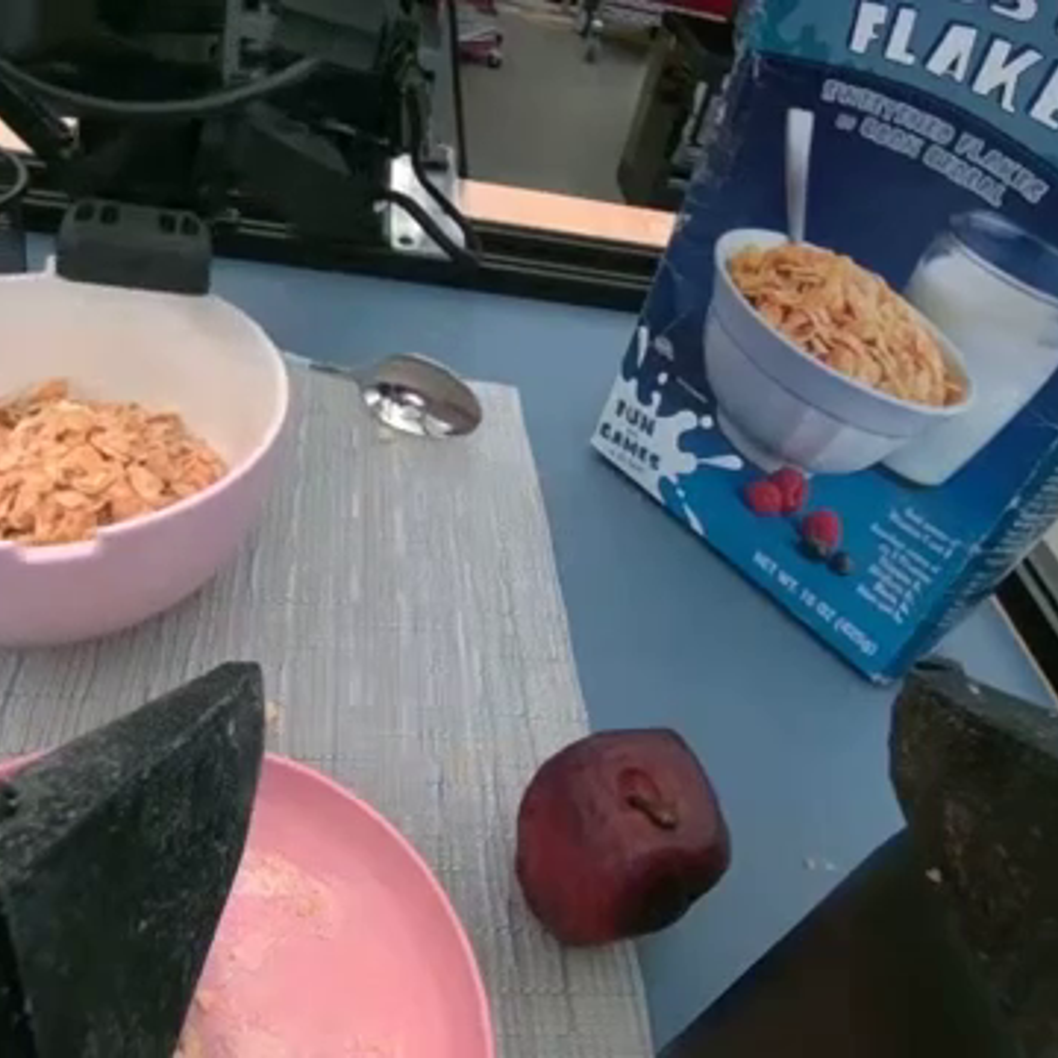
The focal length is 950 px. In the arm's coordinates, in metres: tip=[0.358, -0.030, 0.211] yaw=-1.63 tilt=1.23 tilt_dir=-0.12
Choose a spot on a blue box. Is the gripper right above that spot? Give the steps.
Blue box: pixel (968, 271)
Spot straight below the gripper: below the image
Offset right in the image ~ 0.177 m
Offset up in the image ~ 0.257 m
Image right, in the arm's axes = (cos(yaw), sin(yaw)) = (cos(-1.63), sin(-1.63)) = (-0.059, -0.998)
Image up, in the arm's axes = (-sin(yaw), cos(yaw)) = (0.998, -0.059)
Move = offset right * image right + offset up * image up = 0.177 * (-0.059, -0.998) + 0.257 * (0.998, -0.059) = (0.246, -0.192) m
Goal = tip + move = (0.358, -0.030) + (0.246, -0.192) = (0.604, -0.222) m
Length of the move = sqrt(0.246**2 + (-0.192)**2) = 0.312 m
Lined up (within 0.02 m)? 0.312 >= 0.02, so no
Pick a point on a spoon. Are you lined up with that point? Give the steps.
Spoon: pixel (418, 395)
Spot straight below the gripper: below the image
Offset right in the image ~ -0.011 m
Offset up in the image ~ 0.378 m
Image right, in the arm's axes = (cos(yaw), sin(yaw)) = (cos(-1.63), sin(-1.63)) = (-0.059, -0.998)
Image up, in the arm's axes = (-sin(yaw), cos(yaw)) = (0.998, -0.059)
Move = offset right * image right + offset up * image up = -0.011 * (-0.059, -0.998) + 0.378 * (0.998, -0.059) = (0.378, -0.011) m
Goal = tip + move = (0.358, -0.030) + (0.378, -0.011) = (0.736, -0.041) m
Length of the move = sqrt(0.378**2 + (-0.011)**2) = 0.378 m
Lined up (within 0.02 m)? 0.378 >= 0.02, so no
